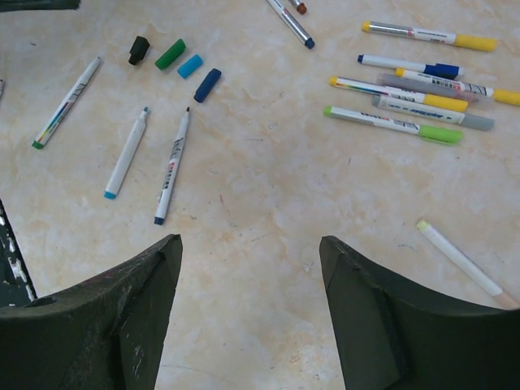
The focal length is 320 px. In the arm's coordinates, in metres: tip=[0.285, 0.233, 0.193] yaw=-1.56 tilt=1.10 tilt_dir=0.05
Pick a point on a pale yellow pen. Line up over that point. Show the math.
Pale yellow pen: at (463, 263)
Spot straight below the gripper: (265, 257)
Error right in the image ≈ 0.193 m
Error up in the image ≈ -0.006 m
Image right, in the arm's axes = (cos(yaw), sin(yaw)) = (cos(-1.56), sin(-1.56)) = (0.011, -1.000)
Image up, in the arm's axes = (-sin(yaw), cos(yaw)) = (1.000, 0.011)
Move = error right × image right + error up × image up = 0.193 × (0.011, -1.000) + (-0.006) × (1.000, 0.011) = (-0.004, -0.193) m
Goal = tip + move = (0.285, 0.233) + (-0.004, -0.193) = (0.281, 0.040) m
Distance to move = √((-0.004)² + (-0.193)²) = 0.193 m
Already lined up (within 0.02 m)? 0.193 ≥ 0.02, so no
